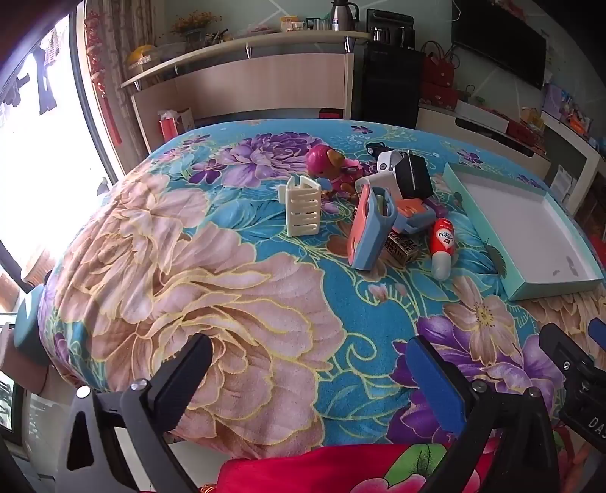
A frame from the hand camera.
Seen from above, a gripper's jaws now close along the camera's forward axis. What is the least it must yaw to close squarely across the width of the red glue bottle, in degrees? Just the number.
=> 65
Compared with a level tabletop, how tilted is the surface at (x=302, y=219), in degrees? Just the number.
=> 82
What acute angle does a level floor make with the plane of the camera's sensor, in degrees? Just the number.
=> 42
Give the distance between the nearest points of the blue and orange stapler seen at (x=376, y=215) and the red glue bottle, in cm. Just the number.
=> 5
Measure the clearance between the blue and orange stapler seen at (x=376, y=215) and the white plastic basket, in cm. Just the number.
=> 3
